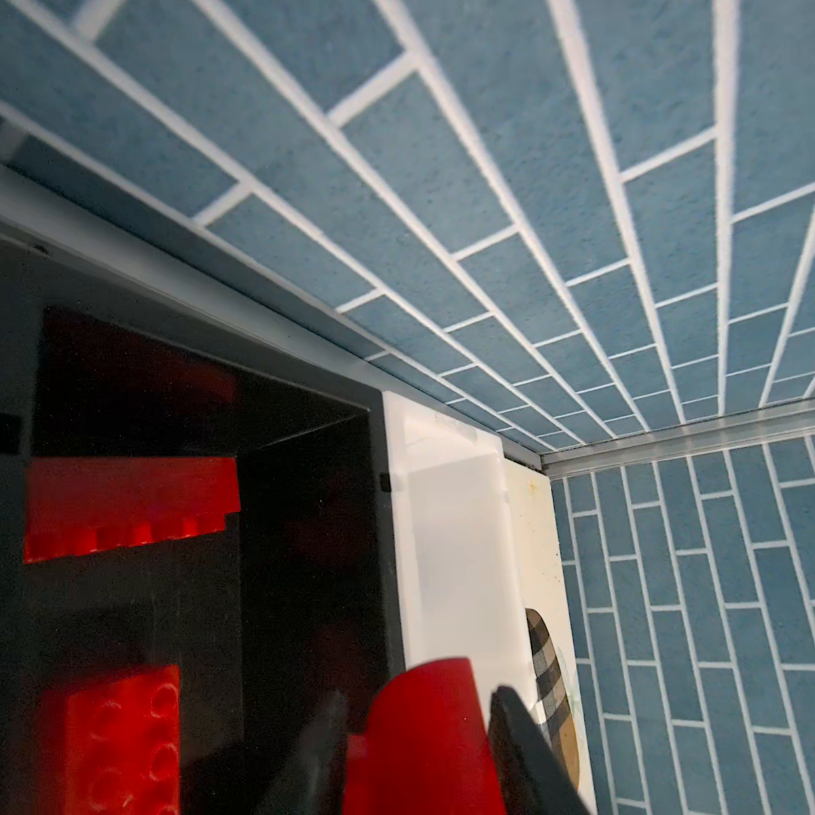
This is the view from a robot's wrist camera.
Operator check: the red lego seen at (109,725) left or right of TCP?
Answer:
left
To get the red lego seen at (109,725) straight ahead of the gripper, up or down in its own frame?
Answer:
down
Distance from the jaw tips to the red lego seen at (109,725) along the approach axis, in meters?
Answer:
0.02
